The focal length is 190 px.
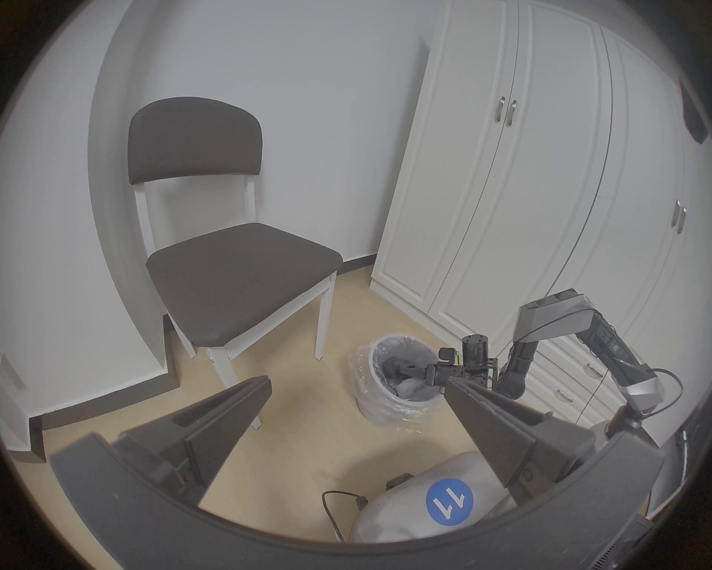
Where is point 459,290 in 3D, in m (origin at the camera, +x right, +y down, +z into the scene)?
(0.464, 0.022, 0.800)

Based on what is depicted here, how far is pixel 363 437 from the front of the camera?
498 mm

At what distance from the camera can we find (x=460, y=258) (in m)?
0.762

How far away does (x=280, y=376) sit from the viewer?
2.016ft

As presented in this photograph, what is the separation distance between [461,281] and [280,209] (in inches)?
33.31

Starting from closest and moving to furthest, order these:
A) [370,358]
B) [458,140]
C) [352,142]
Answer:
[370,358]
[458,140]
[352,142]

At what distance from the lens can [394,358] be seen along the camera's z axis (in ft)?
1.893

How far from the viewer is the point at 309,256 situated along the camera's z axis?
0.449 meters

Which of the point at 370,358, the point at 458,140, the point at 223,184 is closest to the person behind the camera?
the point at 370,358

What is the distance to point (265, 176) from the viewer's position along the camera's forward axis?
2.072 ft

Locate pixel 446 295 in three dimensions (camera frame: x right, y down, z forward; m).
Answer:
(0.427, 0.049, 0.850)

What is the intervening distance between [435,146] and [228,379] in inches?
40.88

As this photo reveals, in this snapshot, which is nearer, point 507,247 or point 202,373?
point 202,373

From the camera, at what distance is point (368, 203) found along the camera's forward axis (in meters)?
1.124

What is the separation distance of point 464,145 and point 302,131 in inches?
25.62

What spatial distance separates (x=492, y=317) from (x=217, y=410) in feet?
3.041

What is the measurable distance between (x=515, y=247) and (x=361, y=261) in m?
0.976

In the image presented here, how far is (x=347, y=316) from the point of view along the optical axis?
0.959 metres

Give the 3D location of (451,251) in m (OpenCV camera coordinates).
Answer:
(0.416, -0.146, 0.783)

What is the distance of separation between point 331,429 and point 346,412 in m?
0.077

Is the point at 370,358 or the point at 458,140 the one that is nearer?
the point at 370,358

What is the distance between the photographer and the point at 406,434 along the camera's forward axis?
52.4 cm

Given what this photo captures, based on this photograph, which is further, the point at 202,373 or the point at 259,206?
the point at 259,206
